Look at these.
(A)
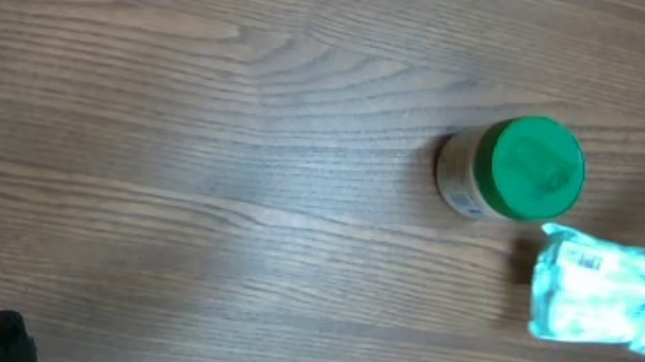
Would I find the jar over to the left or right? Right.
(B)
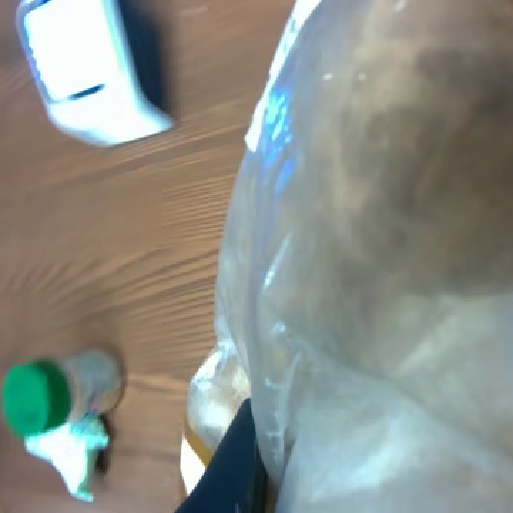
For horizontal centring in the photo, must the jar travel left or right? Right.
